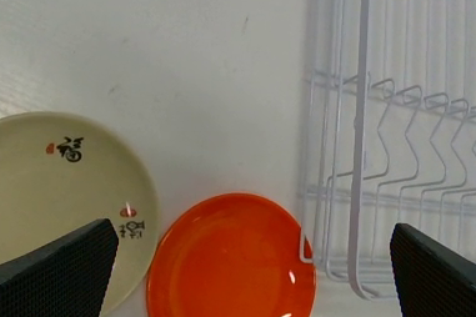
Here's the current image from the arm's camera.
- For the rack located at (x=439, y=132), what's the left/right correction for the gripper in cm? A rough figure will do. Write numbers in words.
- right nineteen centimetres
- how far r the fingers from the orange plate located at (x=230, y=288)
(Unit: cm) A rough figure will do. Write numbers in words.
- twenty-six centimetres
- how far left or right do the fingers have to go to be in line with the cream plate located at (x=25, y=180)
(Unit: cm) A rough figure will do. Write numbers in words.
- left sixteen centimetres
